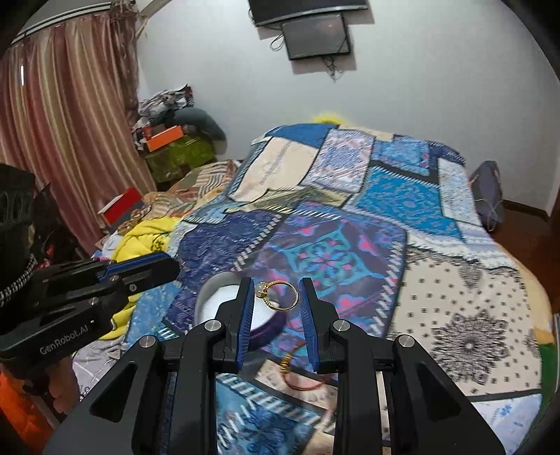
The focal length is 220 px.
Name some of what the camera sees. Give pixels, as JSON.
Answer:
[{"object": "pale stone", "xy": [260, 290]}]

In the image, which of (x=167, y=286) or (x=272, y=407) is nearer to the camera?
(x=272, y=407)

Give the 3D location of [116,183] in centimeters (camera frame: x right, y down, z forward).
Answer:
(-137.0, -42.0, 149.1)

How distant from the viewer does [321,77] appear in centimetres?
110.3

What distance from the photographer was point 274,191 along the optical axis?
0.585 metres

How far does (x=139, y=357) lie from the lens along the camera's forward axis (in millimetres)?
56

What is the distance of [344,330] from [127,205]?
1.344 m

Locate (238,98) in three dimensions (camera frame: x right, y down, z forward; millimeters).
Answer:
(-264, -1016, 1418)

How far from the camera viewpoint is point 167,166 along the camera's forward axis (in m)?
1.515

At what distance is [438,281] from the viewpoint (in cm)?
21.3

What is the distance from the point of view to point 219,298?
0.250 meters

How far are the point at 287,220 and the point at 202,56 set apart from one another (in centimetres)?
174.0

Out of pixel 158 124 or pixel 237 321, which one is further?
pixel 158 124

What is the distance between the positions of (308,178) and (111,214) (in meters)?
1.094

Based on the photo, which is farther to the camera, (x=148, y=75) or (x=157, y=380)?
(x=148, y=75)

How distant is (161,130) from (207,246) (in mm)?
1467

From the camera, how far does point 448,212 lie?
16.13 inches

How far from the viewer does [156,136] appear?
1.304m
